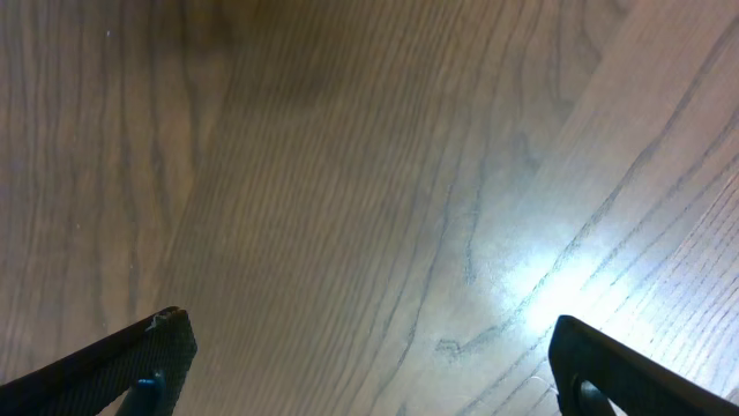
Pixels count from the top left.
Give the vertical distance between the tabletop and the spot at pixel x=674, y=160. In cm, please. 0.0
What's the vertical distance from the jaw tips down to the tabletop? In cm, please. 13.2
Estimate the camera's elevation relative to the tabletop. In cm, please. 21.5
